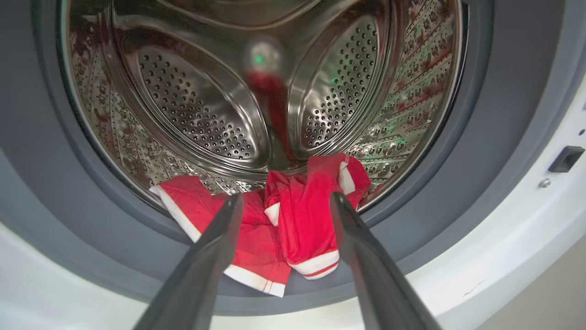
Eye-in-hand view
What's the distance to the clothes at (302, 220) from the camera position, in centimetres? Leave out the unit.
23.3
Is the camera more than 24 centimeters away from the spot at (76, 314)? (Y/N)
N
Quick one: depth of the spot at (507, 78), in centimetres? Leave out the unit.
12.5
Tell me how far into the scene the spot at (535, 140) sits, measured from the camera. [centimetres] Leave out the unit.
12.5
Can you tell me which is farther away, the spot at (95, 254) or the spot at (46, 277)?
spot at (95, 254)
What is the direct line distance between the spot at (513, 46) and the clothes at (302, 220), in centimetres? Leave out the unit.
20.4
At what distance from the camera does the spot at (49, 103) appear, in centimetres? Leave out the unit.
12.0
